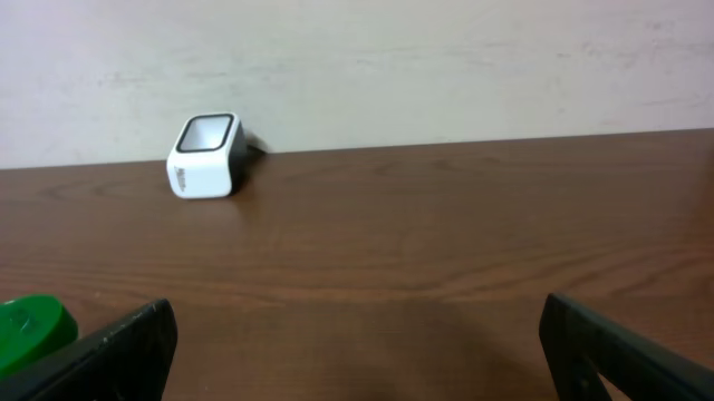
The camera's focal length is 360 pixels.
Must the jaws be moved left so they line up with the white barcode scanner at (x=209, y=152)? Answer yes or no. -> yes
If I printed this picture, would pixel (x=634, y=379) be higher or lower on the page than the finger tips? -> lower
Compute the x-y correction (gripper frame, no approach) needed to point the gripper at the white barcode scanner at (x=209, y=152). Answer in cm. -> left: 19.7 cm / down: 7.3 cm
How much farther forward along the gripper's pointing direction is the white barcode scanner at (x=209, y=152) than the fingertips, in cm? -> 39.4 cm
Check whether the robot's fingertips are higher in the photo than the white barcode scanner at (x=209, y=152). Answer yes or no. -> no
